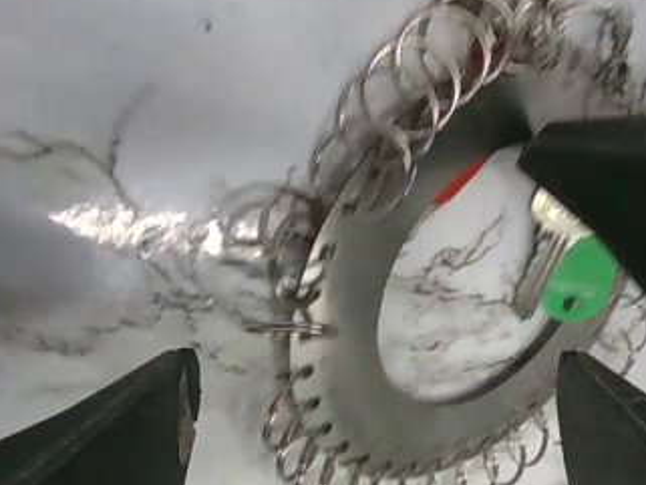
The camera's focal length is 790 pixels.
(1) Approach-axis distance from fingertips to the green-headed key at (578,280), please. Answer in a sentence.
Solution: Moving straight along its axis, the tool tip reaches the level of the green-headed key at (578,280) after 0.081 metres.
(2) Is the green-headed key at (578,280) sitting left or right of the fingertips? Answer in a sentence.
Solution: Relative to my fingers, the green-headed key at (578,280) is on my right.
